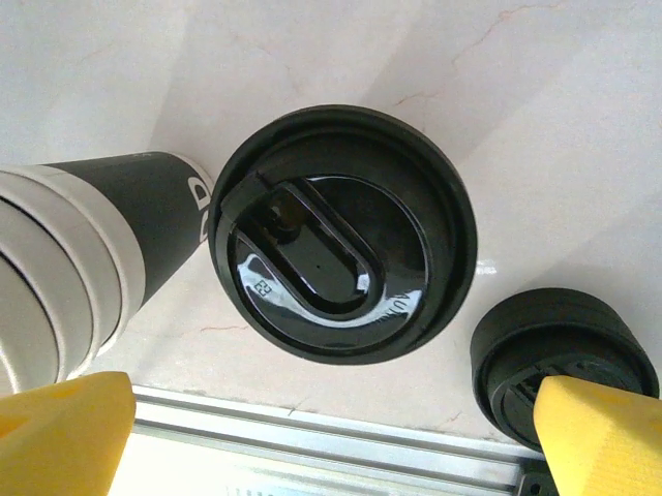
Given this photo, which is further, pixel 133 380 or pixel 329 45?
pixel 133 380

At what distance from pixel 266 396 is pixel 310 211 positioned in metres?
0.24

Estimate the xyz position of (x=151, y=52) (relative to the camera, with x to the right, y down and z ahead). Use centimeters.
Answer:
(-10.1, -11.2, 23.0)

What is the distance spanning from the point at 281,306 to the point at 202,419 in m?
0.26

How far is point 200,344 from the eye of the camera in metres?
0.31

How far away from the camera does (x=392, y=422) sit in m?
0.30

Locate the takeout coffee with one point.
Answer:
[340,258]

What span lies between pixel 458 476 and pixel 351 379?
116 mm

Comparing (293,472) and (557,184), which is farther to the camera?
(293,472)

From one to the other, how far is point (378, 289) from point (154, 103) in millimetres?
196

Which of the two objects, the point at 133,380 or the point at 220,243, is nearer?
the point at 220,243

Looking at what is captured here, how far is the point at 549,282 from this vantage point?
0.23 meters

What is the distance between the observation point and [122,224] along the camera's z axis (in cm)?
15.8

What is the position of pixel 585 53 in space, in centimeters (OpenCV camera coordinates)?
(11.9, -9.1, 18.7)

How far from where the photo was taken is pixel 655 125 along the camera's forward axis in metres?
0.19

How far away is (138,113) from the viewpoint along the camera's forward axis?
0.25 meters

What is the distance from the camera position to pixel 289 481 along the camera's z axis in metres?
0.35

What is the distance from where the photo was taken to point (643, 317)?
0.750ft
